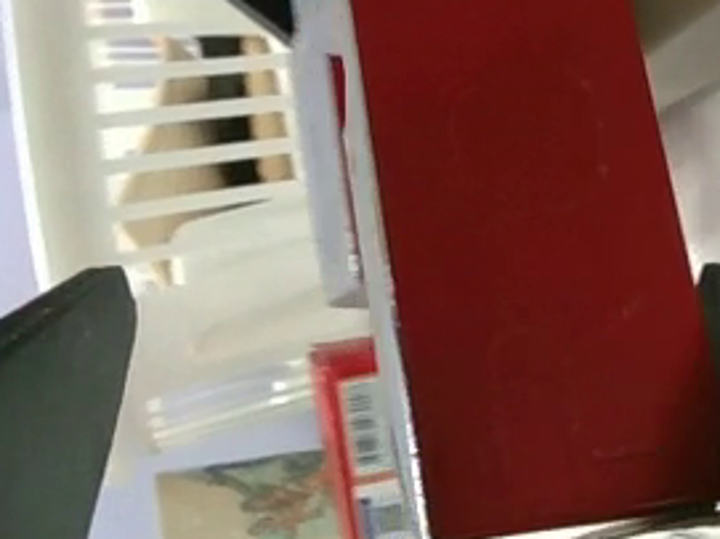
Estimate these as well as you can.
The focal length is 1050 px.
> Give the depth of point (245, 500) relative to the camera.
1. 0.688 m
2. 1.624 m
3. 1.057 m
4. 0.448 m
1
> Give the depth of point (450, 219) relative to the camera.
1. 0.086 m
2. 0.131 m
2
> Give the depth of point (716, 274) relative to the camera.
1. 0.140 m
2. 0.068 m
1
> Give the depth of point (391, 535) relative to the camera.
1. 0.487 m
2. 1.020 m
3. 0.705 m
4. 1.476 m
1
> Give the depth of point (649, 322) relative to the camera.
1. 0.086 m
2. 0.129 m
2
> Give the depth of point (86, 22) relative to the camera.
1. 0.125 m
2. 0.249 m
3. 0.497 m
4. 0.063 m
3
